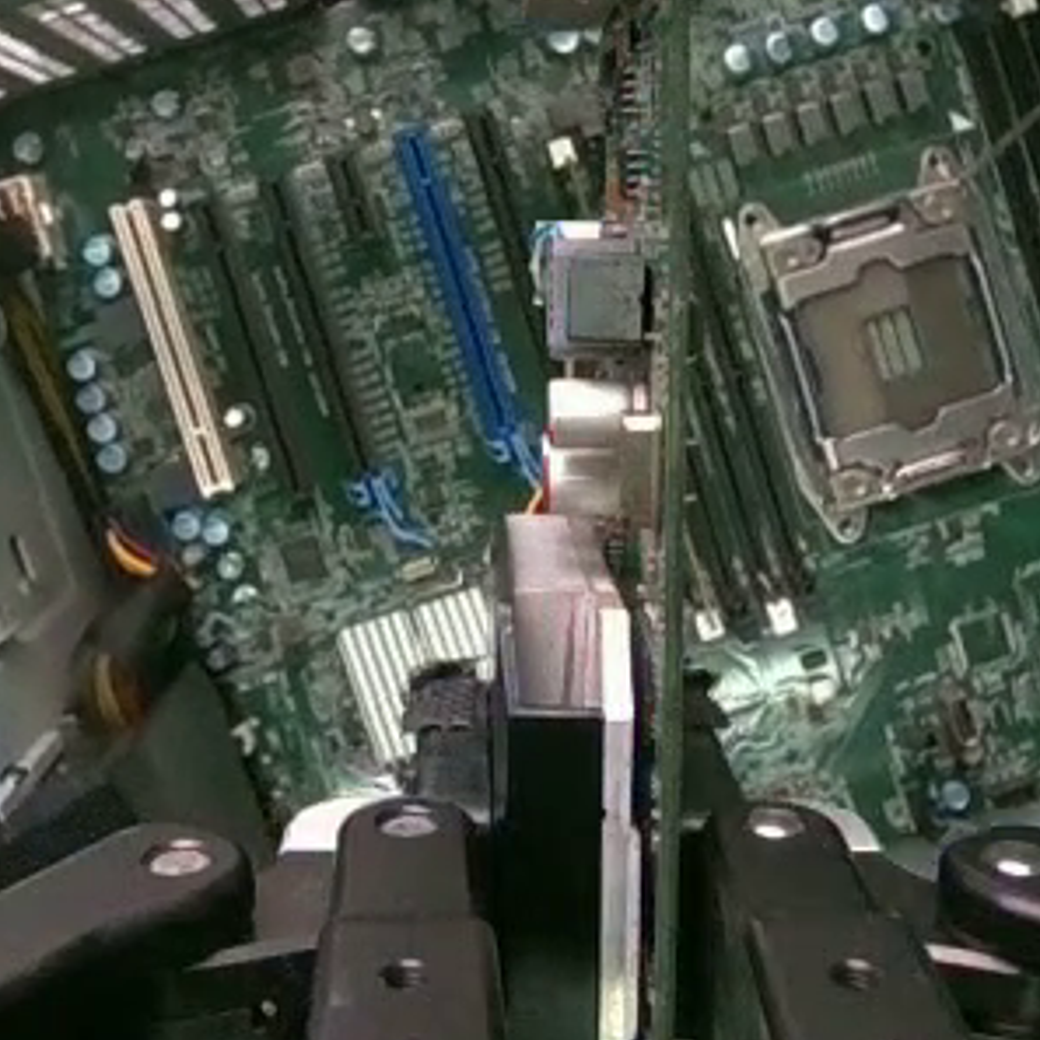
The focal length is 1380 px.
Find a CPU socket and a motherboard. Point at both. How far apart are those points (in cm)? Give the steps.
CPU socket: at (873, 295), depth ≈ 39.7 cm
Motherboard: at (957, 600), depth ≈ 40.3 cm
Gap across the image ≈ 9.3 cm
Depth gap = 40.3 - 39.7 = 0.6 cm
Total distance = √(gap across the image² + depth gap²) = √(9.3² + 0.6²) = 9.3 cm
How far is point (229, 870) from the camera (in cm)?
9.9
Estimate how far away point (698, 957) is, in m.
0.110
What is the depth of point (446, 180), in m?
0.392
